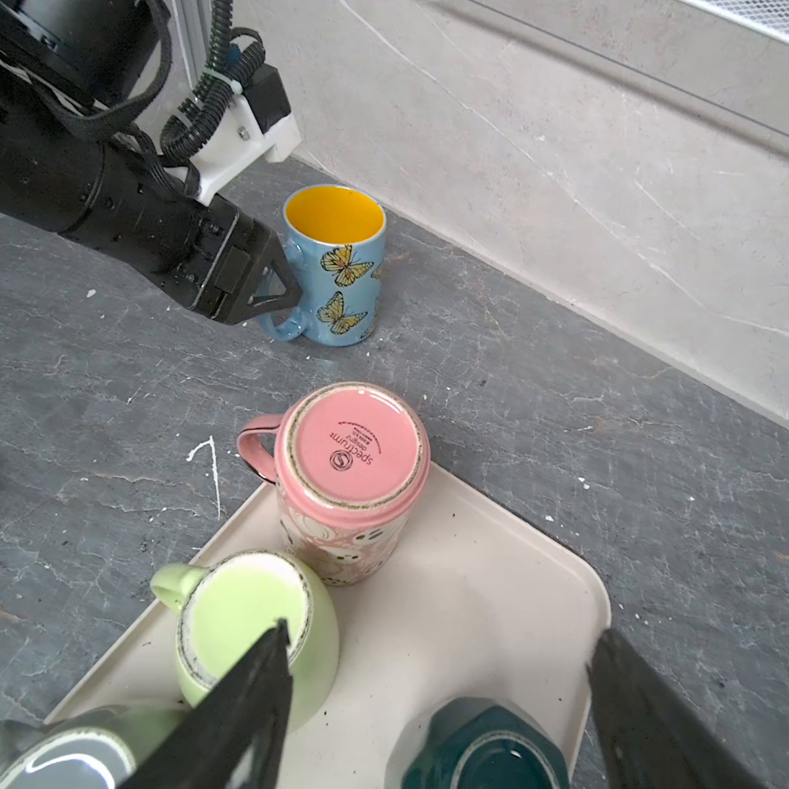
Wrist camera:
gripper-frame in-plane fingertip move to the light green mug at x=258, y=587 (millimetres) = 90 left; 81 down
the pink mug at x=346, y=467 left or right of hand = left
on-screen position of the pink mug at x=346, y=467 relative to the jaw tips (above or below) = above
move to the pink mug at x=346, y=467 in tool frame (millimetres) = 56 left; 50 down; 134 forward
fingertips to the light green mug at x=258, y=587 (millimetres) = 148
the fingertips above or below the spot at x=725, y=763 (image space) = above
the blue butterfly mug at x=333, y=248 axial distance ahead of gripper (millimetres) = 297
